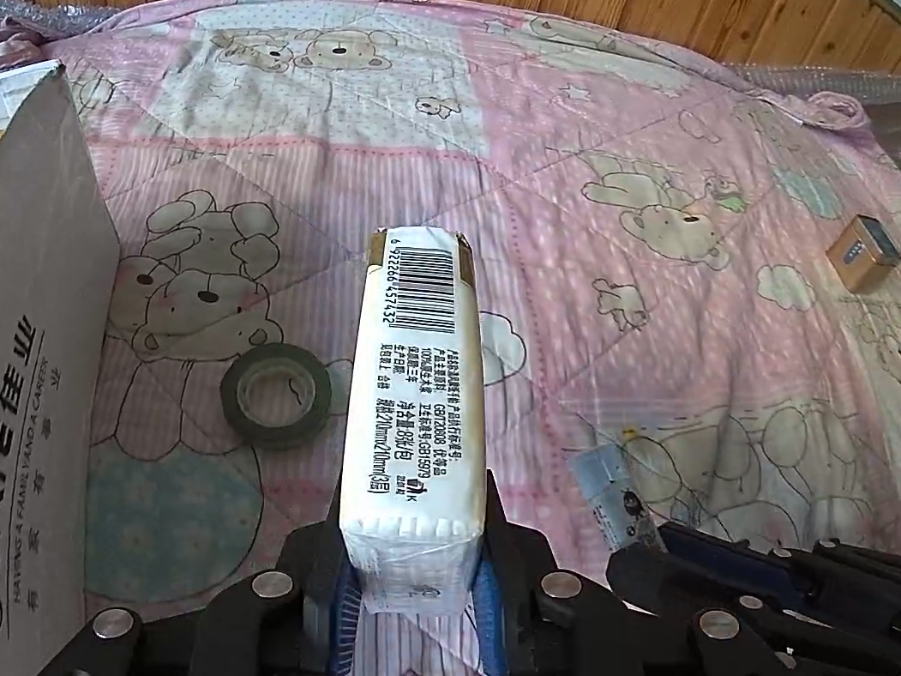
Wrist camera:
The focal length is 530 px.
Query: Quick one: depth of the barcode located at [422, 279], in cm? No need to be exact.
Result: 11 centimetres
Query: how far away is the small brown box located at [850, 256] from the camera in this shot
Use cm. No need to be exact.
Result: 33 centimetres
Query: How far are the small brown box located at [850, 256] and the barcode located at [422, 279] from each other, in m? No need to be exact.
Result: 0.43 metres
